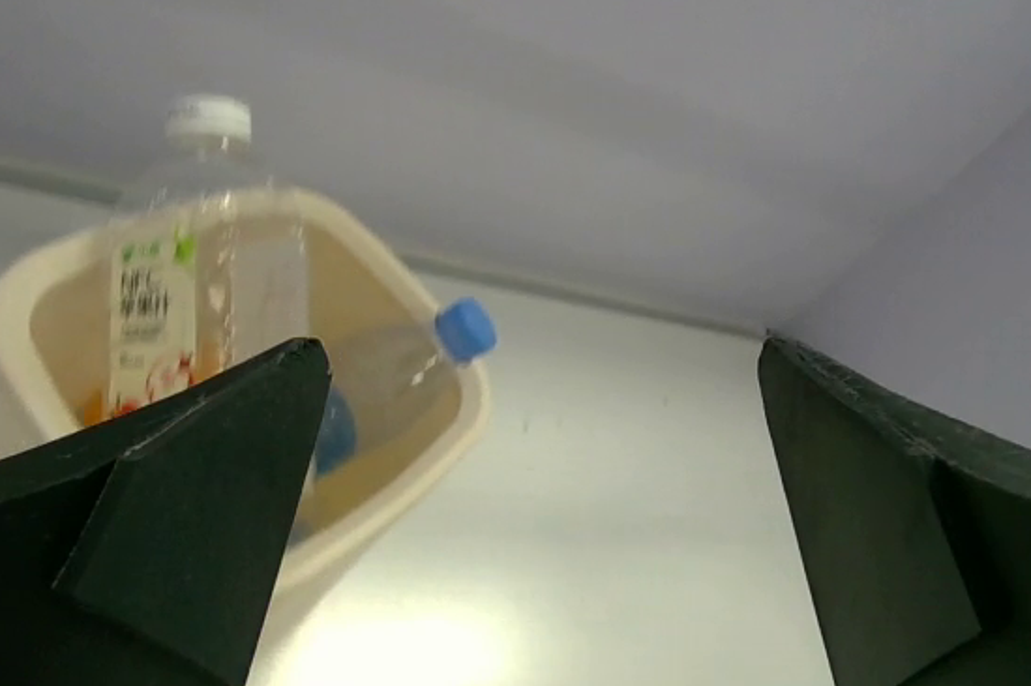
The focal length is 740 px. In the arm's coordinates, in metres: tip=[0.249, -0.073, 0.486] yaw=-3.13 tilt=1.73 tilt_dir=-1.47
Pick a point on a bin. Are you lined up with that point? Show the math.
Bin: pixel (49, 298)
Spot straight below the gripper: below the picture
Error right in the picture ≈ -0.144 m
Error up in the picture ≈ 0.145 m
Picture right, in the arm's axes = (cos(yaw), sin(yaw)) = (cos(-3.13), sin(-3.13)) = (-1.000, -0.012)
Picture up, in the arm's axes = (-sin(yaw), cos(yaw)) = (0.012, -1.000)
Move = error right × picture right + error up × picture up = -0.144 × (-1.000, -0.012) + 0.145 × (0.012, -1.000) = (0.146, -0.143) m
Goal = tip + move = (0.249, -0.073) + (0.146, -0.143) = (0.395, -0.216) m
Distance to move = √(0.146² + (-0.143)²) = 0.204 m
Lined up (within 0.02 m)? 0.204 ≥ 0.02, so no
